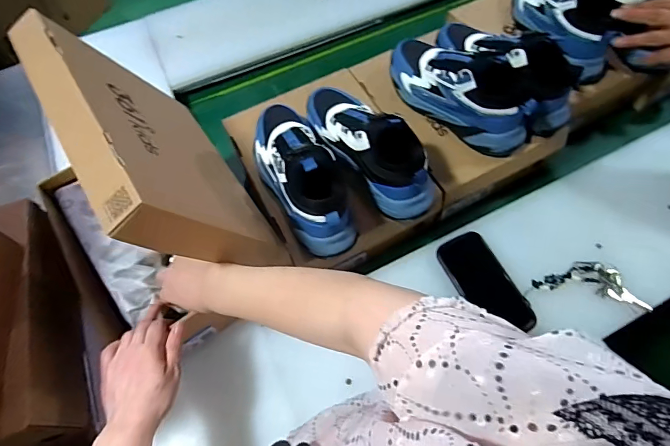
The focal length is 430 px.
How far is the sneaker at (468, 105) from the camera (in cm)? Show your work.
Edge pixels: (389, 69), (530, 100)
True size across the view ≈ 23.0 cm
Size in the image = √((530 − 389)² + (100 − 69)²) = 144 px
Distance from the camera = focal length × true size / size in the image = 430 × 23.0 / 144 = 68.7 cm
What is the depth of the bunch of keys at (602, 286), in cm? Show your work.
Edge pixels: (531, 283), (653, 307)
True size across the view ≈ 19.2 cm
Size in the image = √((653 − 531)² + (307 − 283)²) = 124 px
Distance from the camera = focal length × true size / size in the image = 430 × 19.2 / 124 = 66.6 cm
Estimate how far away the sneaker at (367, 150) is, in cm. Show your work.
Edge pixels: (323, 87), (425, 214)
True size across the view ≈ 24.0 cm
Size in the image = √((425 − 323)² + (214 − 87)²) = 163 px
Distance from the camera = focal length × true size / size in the image = 430 × 24.0 / 163 = 63.3 cm
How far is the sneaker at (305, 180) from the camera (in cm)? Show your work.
Edge pixels: (266, 107), (351, 247)
True size across the view ≈ 22.9 cm
Size in the image = √((351 − 266)² + (247 − 107)²) = 164 px
Distance from the camera = focal length × true size / size in the image = 430 × 22.9 / 164 = 60.0 cm
